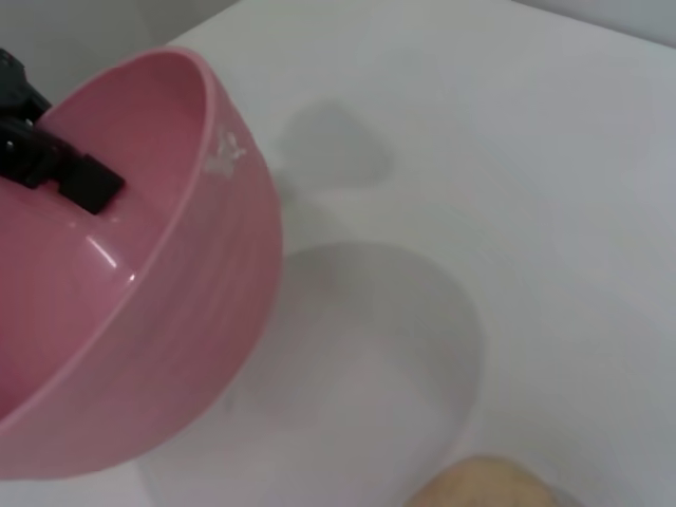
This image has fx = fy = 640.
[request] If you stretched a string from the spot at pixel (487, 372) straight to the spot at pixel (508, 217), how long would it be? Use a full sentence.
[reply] A straight line from the spot at pixel (487, 372) to the spot at pixel (508, 217) would be 8.2 centimeters long.
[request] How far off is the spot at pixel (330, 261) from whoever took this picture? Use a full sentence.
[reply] By my estimate, the spot at pixel (330, 261) is 30.2 centimeters from the camera.
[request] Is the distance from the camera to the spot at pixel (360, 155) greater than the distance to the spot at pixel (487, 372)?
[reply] Yes
